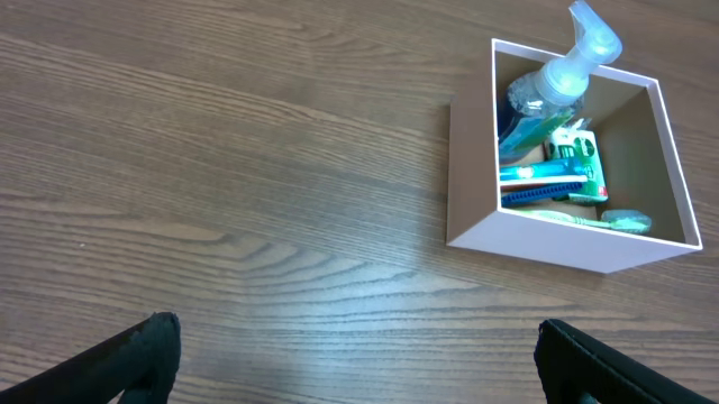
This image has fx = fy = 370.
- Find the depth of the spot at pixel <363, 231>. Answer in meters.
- 0.364 meters.
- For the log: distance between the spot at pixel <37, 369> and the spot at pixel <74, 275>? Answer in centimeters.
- 7.2 centimeters.
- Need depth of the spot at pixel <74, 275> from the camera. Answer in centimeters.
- 30.2 centimeters.
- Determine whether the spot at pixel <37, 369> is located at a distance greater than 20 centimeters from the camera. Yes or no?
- Yes.
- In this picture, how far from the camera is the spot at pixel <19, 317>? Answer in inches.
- 11.2 inches.
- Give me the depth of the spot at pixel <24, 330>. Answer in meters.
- 0.282 meters.
